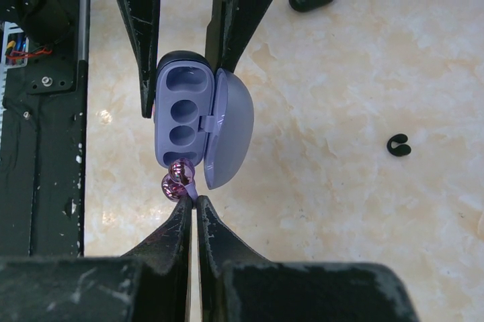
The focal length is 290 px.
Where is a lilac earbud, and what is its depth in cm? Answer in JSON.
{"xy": [173, 189], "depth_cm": 14.2}
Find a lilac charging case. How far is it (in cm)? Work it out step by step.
Pixel: (202, 102)
Edge pixels: (154, 116), (252, 124)
Span in pixels = √((252 - 154)² + (124 - 116)²) = 98 px
Real span ≈ 4.7 cm
Depth = focal length · real span / span in pixels = 290 · 4.7 / 98 = 13.9 cm
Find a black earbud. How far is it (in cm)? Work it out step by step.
Pixel: (402, 150)
Edge pixels: (395, 135), (401, 156)
Span in pixels = √((401 - 395)² + (156 - 135)²) = 22 px
Real span ≈ 2.5 cm
Depth = focal length · real span / span in pixels = 290 · 2.5 / 22 = 33.0 cm
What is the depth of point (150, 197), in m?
0.36
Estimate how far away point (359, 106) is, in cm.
35.8
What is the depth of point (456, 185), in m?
0.33
